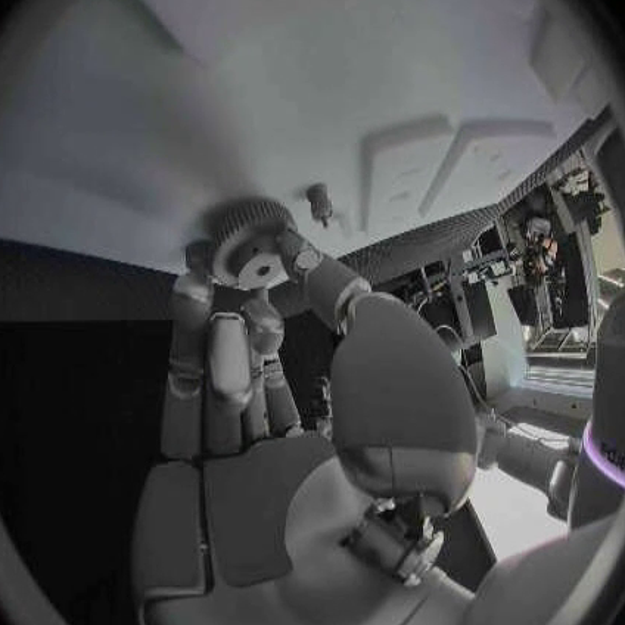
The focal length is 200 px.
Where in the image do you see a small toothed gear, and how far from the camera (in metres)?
(246, 245), 0.112 metres

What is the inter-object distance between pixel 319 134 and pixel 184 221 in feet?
0.272

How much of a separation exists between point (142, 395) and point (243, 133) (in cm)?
29.8

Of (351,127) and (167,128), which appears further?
(351,127)

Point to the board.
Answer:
(251, 86)

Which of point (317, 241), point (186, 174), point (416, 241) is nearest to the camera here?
point (186, 174)

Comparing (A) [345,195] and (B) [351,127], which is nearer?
(B) [351,127]

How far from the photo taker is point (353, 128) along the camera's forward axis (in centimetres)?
7.9

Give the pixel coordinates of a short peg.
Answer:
(320,198)

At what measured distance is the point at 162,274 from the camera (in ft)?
0.472

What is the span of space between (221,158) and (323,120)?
0.046 meters

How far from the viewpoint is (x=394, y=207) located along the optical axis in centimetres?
15.5

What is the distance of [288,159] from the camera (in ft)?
0.289

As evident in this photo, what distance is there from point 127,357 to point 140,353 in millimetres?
23

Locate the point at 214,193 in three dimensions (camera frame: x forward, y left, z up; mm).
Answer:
(90, 51, 50)

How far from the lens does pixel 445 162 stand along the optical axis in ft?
0.357

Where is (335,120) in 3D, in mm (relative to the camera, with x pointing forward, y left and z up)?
(72, -11, 67)

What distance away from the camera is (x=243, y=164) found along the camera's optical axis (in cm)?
8.1

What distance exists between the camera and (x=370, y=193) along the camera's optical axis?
0.126 m

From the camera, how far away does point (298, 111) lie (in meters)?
0.064
